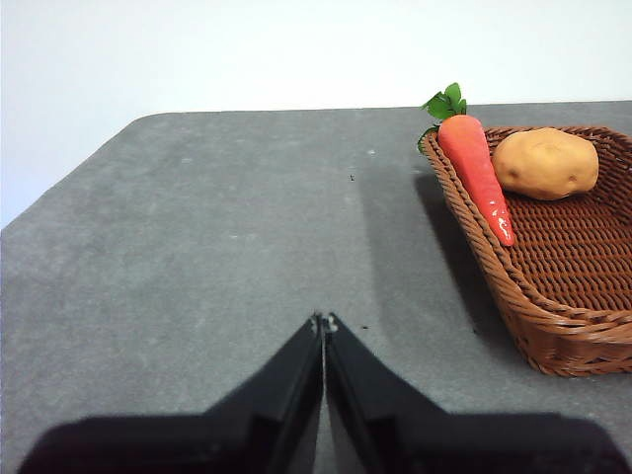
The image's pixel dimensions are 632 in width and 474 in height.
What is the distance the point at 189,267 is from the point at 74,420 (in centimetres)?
14.6

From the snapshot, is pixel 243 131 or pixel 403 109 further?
pixel 403 109

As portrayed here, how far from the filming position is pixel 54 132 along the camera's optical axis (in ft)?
2.57

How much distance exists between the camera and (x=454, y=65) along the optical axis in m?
0.74

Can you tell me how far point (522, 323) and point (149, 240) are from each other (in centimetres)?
31.5

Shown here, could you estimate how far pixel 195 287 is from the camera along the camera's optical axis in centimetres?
34.5

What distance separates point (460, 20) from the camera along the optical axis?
69.9 centimetres

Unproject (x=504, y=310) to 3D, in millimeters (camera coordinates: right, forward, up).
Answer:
(104, 259, -42)

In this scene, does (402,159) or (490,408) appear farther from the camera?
(402,159)

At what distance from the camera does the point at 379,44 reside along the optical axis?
71.8 centimetres

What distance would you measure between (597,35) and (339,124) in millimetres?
435

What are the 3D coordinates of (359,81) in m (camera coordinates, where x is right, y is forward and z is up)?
(0.061, 0.750, 0.261)

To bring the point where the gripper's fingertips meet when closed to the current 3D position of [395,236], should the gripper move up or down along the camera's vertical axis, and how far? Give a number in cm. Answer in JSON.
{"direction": "up", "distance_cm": 2.8}

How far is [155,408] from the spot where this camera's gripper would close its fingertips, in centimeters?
16.8

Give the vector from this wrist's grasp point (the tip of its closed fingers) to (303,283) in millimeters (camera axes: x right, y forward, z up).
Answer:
(-15, 212, -9)

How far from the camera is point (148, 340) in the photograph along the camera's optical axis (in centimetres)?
29.8

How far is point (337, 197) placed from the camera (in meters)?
0.47

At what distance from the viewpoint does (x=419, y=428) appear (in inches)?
2.15

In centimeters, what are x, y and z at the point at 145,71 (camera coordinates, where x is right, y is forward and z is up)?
(-29.0, 73.7, 27.2)

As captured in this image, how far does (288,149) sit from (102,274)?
307 millimetres

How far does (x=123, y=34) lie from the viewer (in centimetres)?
70.7

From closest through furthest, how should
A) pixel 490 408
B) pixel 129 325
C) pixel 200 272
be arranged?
1. pixel 490 408
2. pixel 129 325
3. pixel 200 272

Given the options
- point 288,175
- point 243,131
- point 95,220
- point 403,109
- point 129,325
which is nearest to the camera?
point 129,325

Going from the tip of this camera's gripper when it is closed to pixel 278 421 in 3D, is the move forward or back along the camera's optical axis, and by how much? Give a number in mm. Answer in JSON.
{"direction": "back", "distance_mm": 60}

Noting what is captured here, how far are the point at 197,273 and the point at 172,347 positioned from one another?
0.268 ft

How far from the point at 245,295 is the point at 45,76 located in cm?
64.2

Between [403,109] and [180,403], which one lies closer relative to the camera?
[180,403]
